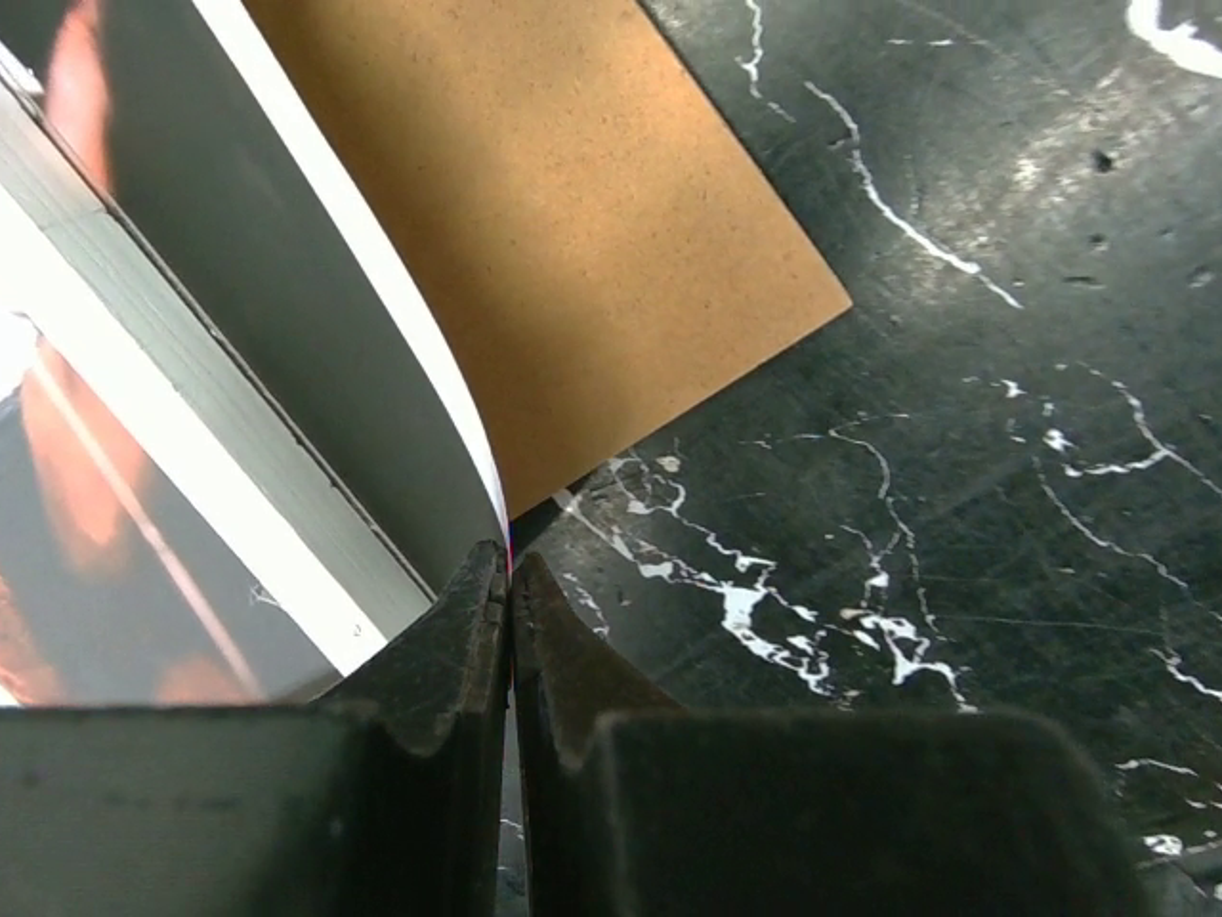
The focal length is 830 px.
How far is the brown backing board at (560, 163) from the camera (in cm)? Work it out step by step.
Real size: about 6.7 cm
Opposite edges: (397, 249), (701, 91)
Size in the image = sqrt((701 - 397)^2 + (249 - 91)^2) = 343 px
Depth = focal length * real size / size in the image = 830 * 6.7 / 343 = 16.2 cm
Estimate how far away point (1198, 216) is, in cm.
13.0
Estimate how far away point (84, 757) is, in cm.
3.3
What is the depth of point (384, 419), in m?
0.194
